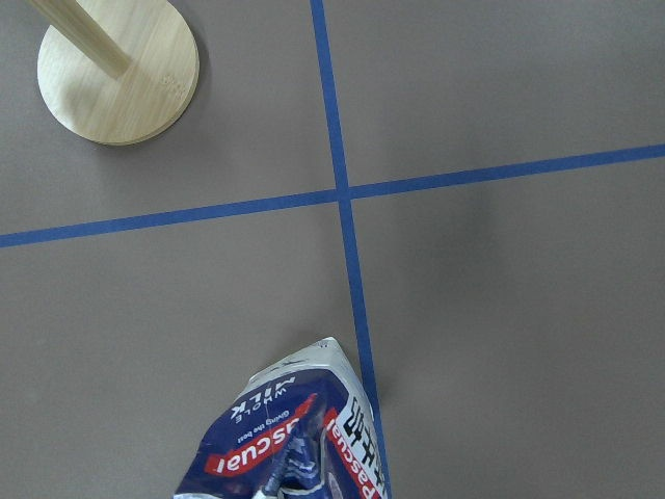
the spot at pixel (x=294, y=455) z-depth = 178 millimeters
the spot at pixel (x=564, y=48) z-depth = 384 millimeters
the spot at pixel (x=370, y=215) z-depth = 379 millimeters
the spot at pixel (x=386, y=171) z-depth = 381 millimeters
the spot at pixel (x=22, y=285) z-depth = 381 millimeters
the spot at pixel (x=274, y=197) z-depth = 381 millimeters
